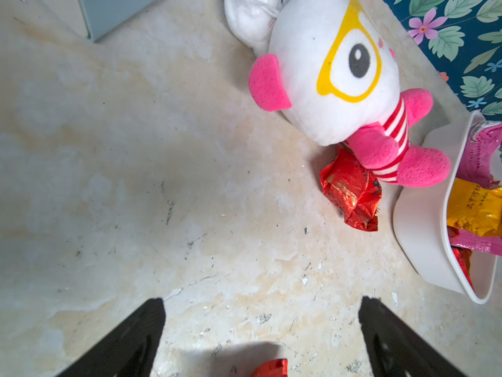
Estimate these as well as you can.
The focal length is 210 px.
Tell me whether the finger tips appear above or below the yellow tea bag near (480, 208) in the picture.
Below.
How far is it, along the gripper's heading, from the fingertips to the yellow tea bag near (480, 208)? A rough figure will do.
13cm.
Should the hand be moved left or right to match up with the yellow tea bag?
Right.
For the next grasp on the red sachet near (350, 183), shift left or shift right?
Right.
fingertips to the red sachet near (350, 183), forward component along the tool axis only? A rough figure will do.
13cm.
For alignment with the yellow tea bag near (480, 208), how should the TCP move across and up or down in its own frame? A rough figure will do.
Right by 23cm; down by 3cm.
